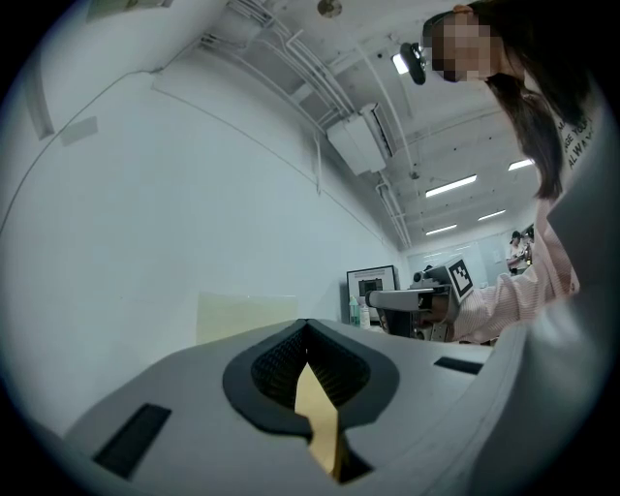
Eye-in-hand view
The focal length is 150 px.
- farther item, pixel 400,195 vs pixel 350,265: pixel 400,195
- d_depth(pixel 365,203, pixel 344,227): 1.21 m
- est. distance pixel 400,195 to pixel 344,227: 3.59 m
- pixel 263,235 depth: 0.84 m
